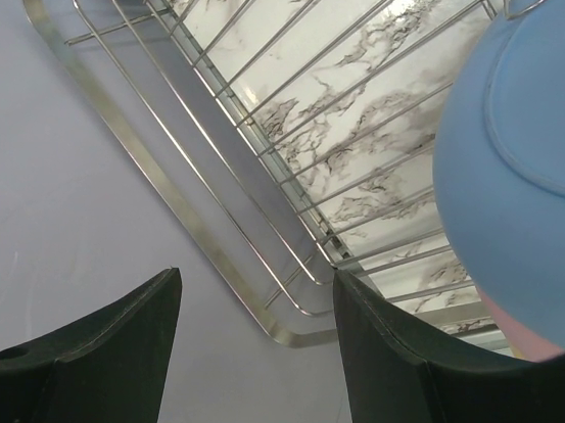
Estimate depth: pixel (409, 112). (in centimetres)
Approx. 26.5 centimetres

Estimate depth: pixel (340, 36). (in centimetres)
Approx. 25.9 centimetres

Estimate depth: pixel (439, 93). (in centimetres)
Approx. 25.1 centimetres

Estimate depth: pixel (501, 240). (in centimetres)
Approx. 15.2 centimetres

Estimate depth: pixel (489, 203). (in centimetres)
Approx. 15.5 centimetres

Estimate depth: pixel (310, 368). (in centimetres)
Approx. 32.8 centimetres

